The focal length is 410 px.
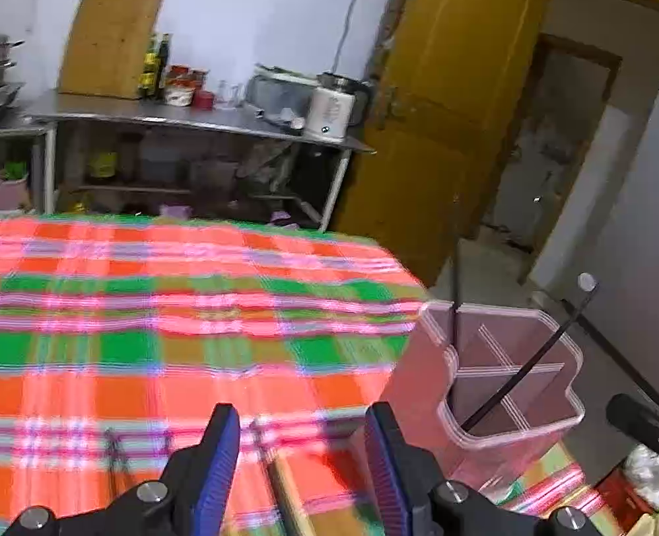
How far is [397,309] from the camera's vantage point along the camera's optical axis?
515 mm

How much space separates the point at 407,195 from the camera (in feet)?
5.903

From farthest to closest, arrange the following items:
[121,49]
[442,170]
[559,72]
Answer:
[559,72], [442,170], [121,49]

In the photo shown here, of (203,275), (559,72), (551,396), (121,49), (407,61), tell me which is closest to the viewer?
(551,396)

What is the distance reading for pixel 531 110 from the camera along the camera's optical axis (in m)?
3.051

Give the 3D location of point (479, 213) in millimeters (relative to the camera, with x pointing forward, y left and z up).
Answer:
(3300, -1277, 479)

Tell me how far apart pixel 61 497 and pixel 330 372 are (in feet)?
0.866

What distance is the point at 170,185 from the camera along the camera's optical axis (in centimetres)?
146.4

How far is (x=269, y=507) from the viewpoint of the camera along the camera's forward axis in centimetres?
24.0

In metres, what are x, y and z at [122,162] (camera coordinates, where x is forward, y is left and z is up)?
(1.335, 0.754, 0.409)

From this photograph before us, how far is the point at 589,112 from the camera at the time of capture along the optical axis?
8.598 feet

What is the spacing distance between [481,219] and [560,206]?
2.734 ft

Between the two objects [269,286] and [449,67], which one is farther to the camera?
[449,67]

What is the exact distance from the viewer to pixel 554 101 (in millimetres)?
2932

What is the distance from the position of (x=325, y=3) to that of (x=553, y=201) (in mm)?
3106

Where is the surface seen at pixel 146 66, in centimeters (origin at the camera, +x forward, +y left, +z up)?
(125.9, 64.8, 76.1)

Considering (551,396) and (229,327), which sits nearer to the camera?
(551,396)

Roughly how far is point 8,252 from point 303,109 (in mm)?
1246

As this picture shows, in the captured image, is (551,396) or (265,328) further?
(265,328)

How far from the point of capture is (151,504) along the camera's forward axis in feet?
0.219

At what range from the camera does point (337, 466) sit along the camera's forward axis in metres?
0.290

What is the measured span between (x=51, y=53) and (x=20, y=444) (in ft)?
4.895

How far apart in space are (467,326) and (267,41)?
1563 mm
